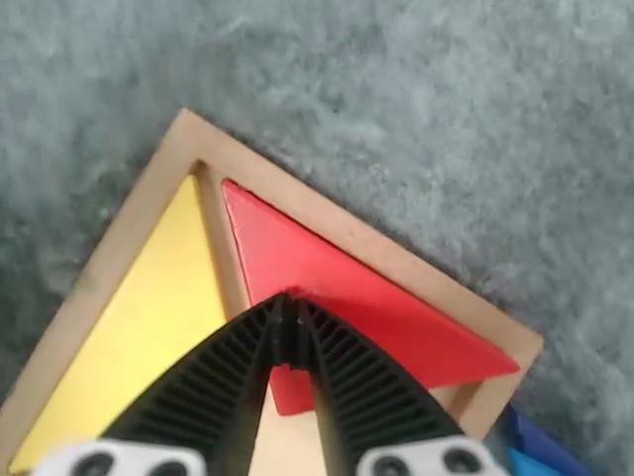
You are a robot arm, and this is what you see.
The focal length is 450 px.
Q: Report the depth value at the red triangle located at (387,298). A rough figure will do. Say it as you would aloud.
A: Thirteen centimetres.
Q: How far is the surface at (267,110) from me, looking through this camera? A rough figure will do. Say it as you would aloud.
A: Thirteen centimetres.
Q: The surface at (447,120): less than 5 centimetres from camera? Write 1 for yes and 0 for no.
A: 0
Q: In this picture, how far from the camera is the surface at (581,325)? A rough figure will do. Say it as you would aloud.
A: Fourteen centimetres.
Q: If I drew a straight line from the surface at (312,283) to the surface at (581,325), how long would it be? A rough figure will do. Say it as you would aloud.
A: Nine centimetres.
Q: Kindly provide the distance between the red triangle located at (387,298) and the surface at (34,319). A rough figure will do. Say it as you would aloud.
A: Ten centimetres.
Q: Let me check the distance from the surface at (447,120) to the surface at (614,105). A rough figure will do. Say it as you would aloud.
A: Five centimetres.
